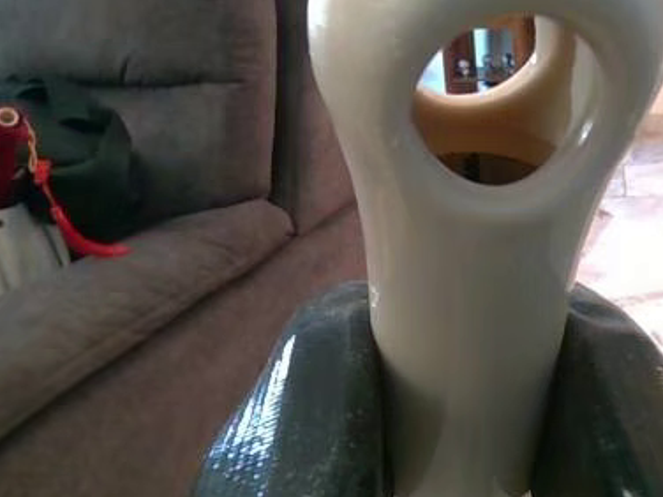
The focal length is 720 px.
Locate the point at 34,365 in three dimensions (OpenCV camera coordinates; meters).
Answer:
(-0.329, 0.131, 0.835)

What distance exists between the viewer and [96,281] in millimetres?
905

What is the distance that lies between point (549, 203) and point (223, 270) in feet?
3.040

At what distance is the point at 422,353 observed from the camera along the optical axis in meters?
0.072

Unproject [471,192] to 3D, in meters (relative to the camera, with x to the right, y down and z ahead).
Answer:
(0.012, -0.005, 0.061)

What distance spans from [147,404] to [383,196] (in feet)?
2.928

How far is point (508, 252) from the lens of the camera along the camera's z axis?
0.063 metres

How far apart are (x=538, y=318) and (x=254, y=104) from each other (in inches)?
39.56

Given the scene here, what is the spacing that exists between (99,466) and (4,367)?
0.522 ft

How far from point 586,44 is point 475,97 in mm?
13

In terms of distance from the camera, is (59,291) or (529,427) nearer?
(529,427)

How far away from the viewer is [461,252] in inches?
2.49

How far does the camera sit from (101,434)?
871mm

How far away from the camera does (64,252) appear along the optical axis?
1053mm

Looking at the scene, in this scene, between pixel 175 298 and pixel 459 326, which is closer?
pixel 459 326

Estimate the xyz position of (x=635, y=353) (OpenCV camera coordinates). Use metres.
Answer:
(0.030, 0.010, 0.069)

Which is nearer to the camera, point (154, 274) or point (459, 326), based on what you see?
point (459, 326)

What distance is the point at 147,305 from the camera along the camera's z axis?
897mm

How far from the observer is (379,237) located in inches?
2.68

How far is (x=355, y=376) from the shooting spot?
0.233ft
